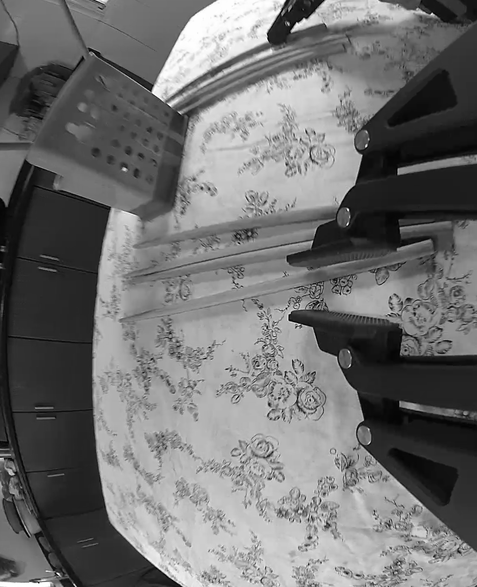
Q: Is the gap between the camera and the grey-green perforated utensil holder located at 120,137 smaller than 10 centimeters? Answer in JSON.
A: {"estimate": false}
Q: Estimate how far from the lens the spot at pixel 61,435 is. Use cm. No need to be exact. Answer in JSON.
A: {"estimate_cm": 95}
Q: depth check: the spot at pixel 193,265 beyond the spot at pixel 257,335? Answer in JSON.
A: {"estimate": true}
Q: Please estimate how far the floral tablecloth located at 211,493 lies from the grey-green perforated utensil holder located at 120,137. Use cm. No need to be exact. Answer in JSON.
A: {"estimate_cm": 30}
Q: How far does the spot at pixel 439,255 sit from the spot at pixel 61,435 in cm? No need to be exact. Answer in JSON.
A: {"estimate_cm": 154}
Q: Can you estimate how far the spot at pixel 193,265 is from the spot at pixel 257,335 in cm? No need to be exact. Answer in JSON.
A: {"estimate_cm": 7}
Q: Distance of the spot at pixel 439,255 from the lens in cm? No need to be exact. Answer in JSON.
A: {"estimate_cm": 9}
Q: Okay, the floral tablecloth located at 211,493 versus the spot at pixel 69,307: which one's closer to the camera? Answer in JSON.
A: {"estimate": "floral tablecloth located at 211,493"}
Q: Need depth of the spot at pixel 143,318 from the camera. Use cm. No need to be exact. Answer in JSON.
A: {"estimate_cm": 22}
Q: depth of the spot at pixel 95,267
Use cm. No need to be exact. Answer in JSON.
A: {"estimate_cm": 121}
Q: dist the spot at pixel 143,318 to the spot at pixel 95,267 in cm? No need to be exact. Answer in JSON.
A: {"estimate_cm": 121}
